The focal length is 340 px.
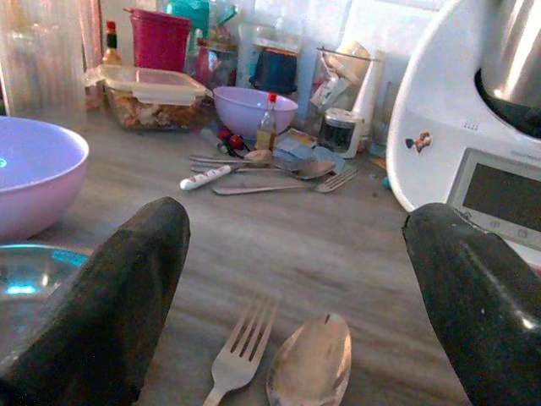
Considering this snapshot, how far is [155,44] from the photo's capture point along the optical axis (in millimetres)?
580

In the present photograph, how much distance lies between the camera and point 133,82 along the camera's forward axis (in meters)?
0.454

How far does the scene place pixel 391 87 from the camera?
1.898ft

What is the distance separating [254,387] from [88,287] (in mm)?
147

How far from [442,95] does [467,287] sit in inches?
14.75

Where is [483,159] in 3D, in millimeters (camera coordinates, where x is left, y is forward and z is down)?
(-220, 347, -38)

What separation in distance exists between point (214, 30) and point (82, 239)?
0.520 meters

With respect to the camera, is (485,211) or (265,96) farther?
(265,96)

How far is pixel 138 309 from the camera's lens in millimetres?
67

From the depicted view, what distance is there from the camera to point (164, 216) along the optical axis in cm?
8.5

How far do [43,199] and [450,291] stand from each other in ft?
0.717

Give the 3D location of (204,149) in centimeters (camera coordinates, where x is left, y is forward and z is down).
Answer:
(8.7, 46.7, -6.4)

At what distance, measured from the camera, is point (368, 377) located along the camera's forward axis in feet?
0.638

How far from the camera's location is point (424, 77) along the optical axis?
0.392 m

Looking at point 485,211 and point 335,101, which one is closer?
point 485,211

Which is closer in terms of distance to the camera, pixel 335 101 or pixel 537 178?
pixel 537 178

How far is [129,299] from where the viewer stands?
2.49 inches

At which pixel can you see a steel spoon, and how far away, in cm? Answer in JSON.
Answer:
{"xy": [312, 372], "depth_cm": 18.2}
